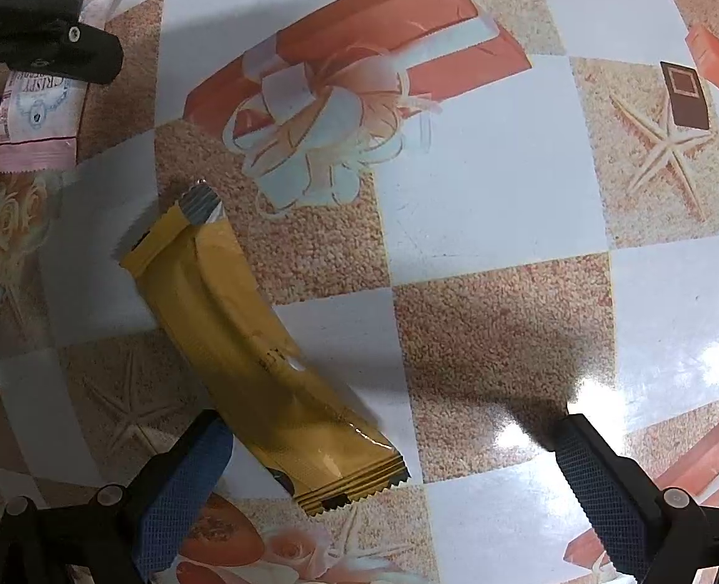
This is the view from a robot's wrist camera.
Where along the depth axis is the spot at x=200, y=382, counting from the camera? Tell me briefly. Answer: Somewhere near 0.113 metres.
Which sits in front relative to the camera, the spot at x=626, y=243 or the spot at x=88, y=411? Tell me briefly. Answer: It looks like the spot at x=626, y=243 is nearer.
Could you estimate how far the spot at x=80, y=263 is from the camera? Tell me briefly. Answer: Roughly 0.113 metres.
distance from camera to the spot at x=250, y=128? Tell me briefly. Answer: Approximately 0.103 metres.
